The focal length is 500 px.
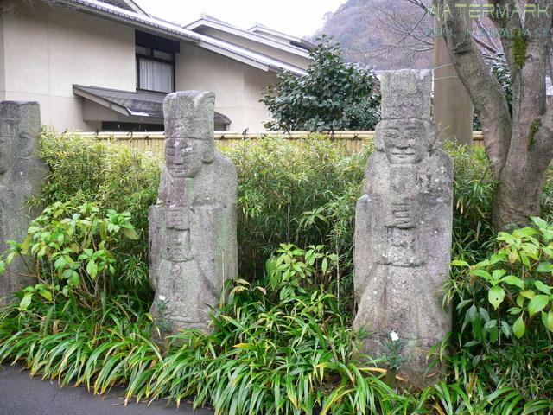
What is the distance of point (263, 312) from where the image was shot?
4090 millimetres

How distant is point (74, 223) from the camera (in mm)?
4270

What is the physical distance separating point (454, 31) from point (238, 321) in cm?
291

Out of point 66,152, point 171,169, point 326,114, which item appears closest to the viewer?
point 171,169

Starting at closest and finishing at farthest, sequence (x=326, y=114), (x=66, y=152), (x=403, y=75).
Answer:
1. (x=403, y=75)
2. (x=66, y=152)
3. (x=326, y=114)

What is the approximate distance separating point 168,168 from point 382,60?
8272 millimetres

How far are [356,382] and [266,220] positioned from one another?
1702 mm

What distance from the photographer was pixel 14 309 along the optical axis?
4.86 m

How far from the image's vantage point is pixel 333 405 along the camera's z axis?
3320mm

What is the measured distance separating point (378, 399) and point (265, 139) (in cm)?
271

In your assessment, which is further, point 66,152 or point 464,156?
point 66,152

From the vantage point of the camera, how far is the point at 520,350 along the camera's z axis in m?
3.29

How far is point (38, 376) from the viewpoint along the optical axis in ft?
13.5

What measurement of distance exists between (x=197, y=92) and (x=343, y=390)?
2.49m

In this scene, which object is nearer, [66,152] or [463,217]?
[463,217]

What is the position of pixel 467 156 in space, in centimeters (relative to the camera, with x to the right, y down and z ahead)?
(166, -45, 438)

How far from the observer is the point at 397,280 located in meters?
3.57

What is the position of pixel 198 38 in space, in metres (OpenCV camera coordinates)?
(-2.08, -4.49, 13.39)

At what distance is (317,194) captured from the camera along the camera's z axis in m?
4.57

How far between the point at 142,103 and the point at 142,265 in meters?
7.89

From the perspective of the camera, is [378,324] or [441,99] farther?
[441,99]

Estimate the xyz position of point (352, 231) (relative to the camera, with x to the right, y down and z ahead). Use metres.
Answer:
(0.64, 0.20, 4.23)

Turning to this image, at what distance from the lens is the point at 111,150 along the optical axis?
531cm
